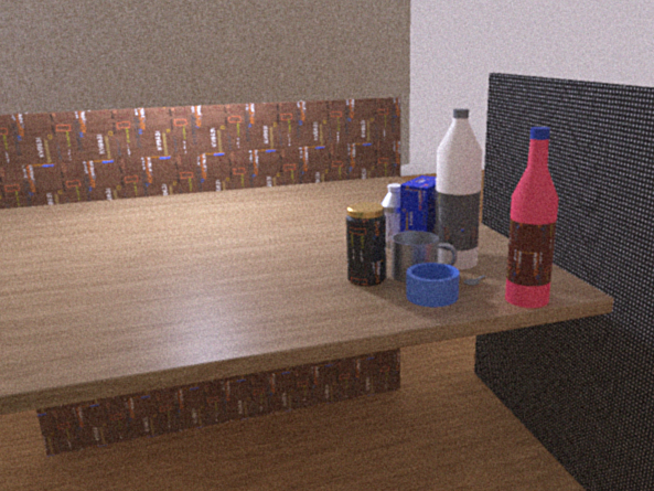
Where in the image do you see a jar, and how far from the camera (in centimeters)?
[366,243], 112.3 centimeters

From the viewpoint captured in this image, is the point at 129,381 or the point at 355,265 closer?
the point at 129,381

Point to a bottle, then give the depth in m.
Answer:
[459, 192], 1.170 m

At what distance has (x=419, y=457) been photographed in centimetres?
195.5

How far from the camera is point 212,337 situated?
3.224 ft

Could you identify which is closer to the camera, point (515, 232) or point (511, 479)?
point (515, 232)

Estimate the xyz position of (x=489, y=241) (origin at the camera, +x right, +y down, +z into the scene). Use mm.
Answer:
(372, -10, 1385)

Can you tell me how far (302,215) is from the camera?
164.2 cm

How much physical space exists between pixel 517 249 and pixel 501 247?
0.33 metres

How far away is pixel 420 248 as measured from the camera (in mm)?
1136

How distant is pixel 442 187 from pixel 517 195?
8.27 inches

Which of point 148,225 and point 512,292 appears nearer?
point 512,292

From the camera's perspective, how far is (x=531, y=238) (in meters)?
1.00

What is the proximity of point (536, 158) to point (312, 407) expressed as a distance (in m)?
1.53

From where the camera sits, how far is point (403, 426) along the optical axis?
211.9 cm

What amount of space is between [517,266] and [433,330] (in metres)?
0.19

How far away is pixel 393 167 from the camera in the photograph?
81.26 inches

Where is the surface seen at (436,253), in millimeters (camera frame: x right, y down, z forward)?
(209, 15, 1159)

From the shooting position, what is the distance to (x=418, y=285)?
1053 millimetres

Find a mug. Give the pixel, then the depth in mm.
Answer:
(416, 253), 1138 mm
